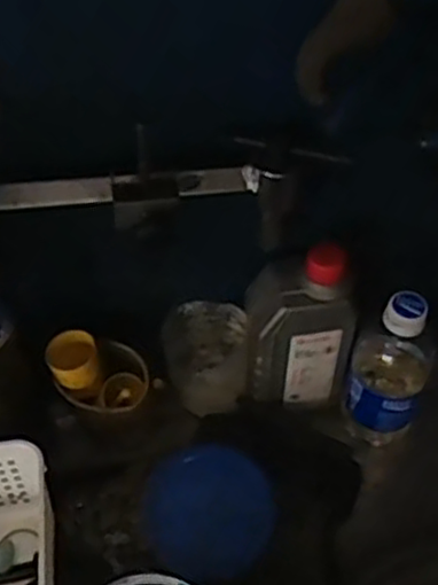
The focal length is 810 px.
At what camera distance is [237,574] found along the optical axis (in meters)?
0.61

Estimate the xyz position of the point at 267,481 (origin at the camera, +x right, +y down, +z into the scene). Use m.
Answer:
(0.038, 0.148, 0.633)

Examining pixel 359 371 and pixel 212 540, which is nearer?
pixel 212 540

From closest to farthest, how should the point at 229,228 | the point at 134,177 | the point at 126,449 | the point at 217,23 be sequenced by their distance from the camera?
1. the point at 217,23
2. the point at 134,177
3. the point at 229,228
4. the point at 126,449

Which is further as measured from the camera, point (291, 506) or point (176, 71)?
point (291, 506)

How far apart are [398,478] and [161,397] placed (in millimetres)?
215

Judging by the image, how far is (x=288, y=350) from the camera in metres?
0.63

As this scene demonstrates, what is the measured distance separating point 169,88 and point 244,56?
53 millimetres

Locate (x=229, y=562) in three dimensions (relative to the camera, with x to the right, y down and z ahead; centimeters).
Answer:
(0.8, 20.5, 61.4)

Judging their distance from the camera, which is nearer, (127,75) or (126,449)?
(127,75)

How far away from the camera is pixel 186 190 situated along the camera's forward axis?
546 mm

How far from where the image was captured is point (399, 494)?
66.4 centimetres

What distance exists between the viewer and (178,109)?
52.2cm

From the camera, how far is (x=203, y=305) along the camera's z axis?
2.210 feet

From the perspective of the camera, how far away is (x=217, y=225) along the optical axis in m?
0.59

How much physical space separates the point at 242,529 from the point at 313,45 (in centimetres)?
36.1

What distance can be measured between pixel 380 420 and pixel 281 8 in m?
0.34

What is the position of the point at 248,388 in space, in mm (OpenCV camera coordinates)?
(24, 80, 672)

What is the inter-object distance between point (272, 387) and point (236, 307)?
71 millimetres

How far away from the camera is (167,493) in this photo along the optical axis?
64.6cm

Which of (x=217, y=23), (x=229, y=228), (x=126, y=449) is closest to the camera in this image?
(x=217, y=23)

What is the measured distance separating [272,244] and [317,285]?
1.78 inches

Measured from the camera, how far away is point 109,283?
0.62m
